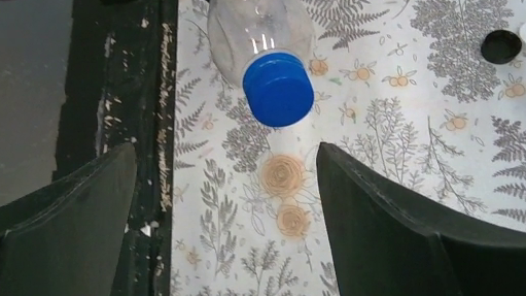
**Question:** If this photo were turned upside down, which would then appear higher in it: the blue cap at pixel (278, 90) or the black cap at pixel (502, 44)? Answer in JSON.
**Answer:** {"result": "the blue cap"}

**Question:** Cutting the photo along a vertical line between the black cap at pixel (502, 44) and the blue cap at pixel (278, 90), which half, right or left, would the blue cap at pixel (278, 90) end up in? Answer in JSON.
**Answer:** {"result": "left"}

